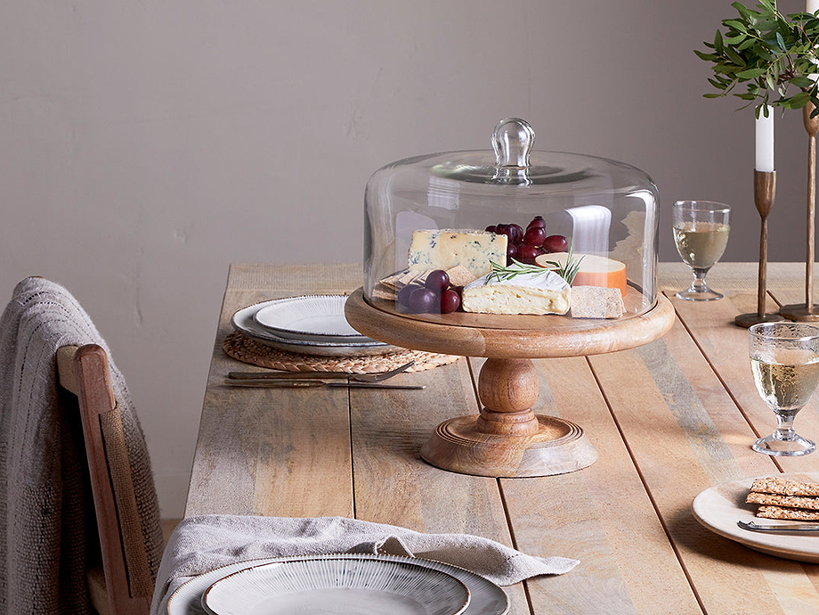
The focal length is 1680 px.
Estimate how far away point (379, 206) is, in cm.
174.1
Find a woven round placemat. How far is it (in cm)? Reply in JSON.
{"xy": [327, 364], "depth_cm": 190.4}
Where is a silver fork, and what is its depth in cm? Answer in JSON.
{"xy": [322, 374], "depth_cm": 187.8}
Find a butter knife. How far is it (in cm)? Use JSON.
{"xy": [312, 383], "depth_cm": 185.0}
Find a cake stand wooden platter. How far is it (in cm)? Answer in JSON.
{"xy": [507, 378], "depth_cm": 163.2}
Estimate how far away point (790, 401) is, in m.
1.65
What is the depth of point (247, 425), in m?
1.72
